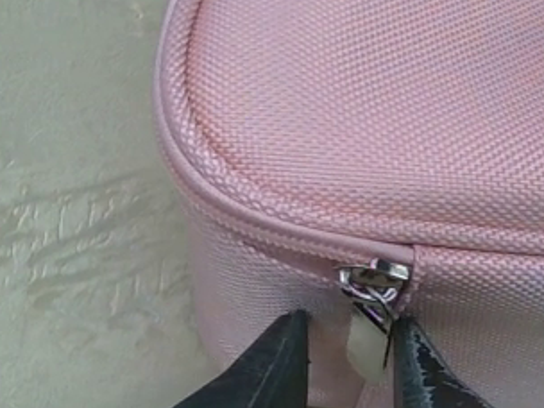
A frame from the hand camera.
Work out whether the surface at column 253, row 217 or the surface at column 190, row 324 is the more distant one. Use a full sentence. Of the pair the surface at column 253, row 217 and the surface at column 190, row 324, the one farther out is the surface at column 190, row 324.
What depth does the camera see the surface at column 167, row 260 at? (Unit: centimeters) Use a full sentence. Seen from the camera, the surface at column 167, row 260 lies at a depth of 22.3cm.
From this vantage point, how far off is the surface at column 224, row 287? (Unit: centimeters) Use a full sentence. The camera is separated from the surface at column 224, row 287 by 15.3cm.
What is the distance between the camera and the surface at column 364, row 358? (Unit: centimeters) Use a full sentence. Looking through the camera, the surface at column 364, row 358 is about 14.9cm away.
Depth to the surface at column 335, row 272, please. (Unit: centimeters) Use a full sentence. The surface at column 335, row 272 is at a depth of 13.3cm.
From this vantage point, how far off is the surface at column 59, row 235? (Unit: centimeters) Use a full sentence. The camera sees the surface at column 59, row 235 at a depth of 22.8cm.
